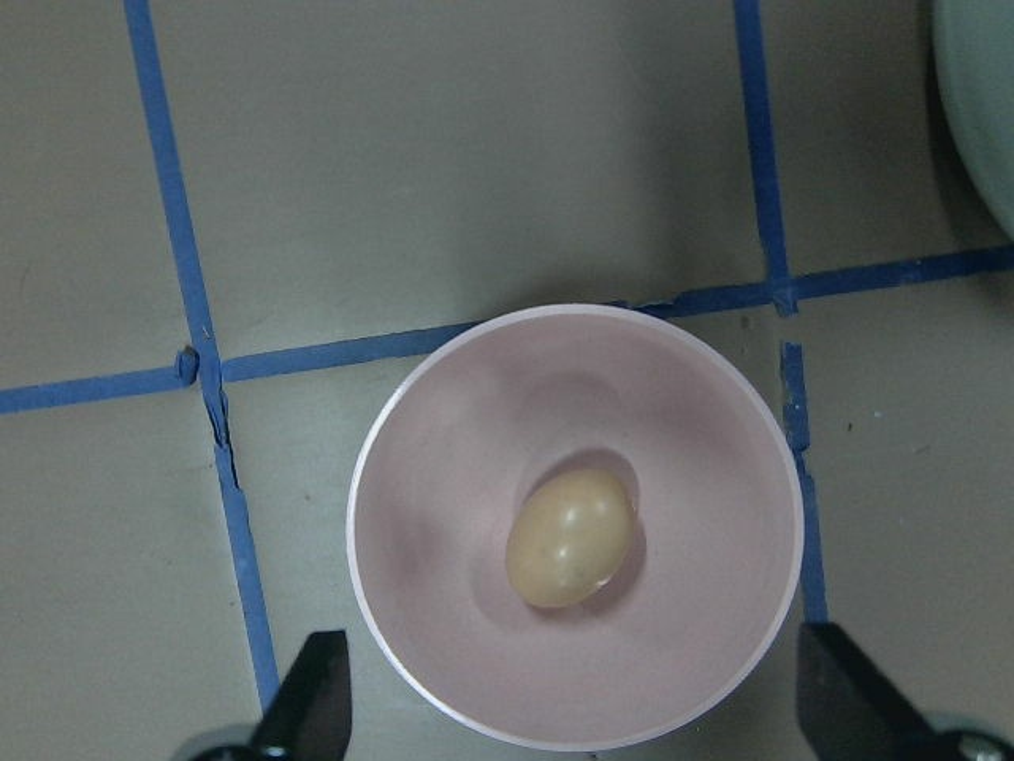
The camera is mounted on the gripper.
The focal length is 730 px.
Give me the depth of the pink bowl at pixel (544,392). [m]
Around 0.292 meters

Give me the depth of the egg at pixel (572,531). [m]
Around 0.270 meters

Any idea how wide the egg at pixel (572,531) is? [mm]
Around 57 millimeters

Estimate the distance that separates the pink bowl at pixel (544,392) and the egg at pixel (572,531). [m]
Around 0.056 meters

